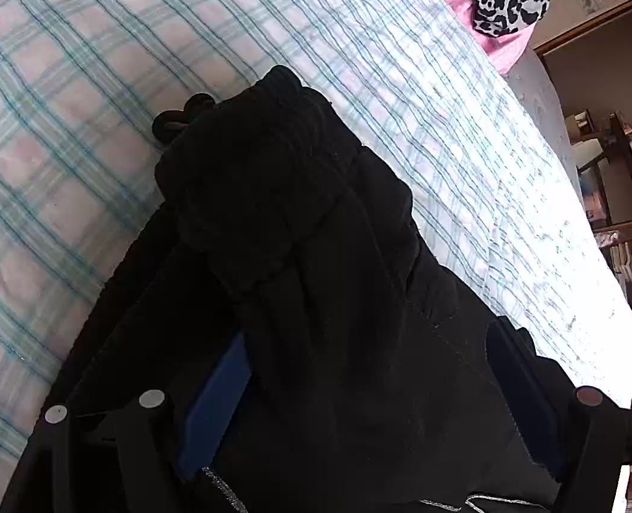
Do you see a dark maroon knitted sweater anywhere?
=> no
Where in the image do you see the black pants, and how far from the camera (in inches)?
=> (315, 261), 5.8 inches
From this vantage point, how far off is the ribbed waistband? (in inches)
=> Around 5.1 inches.
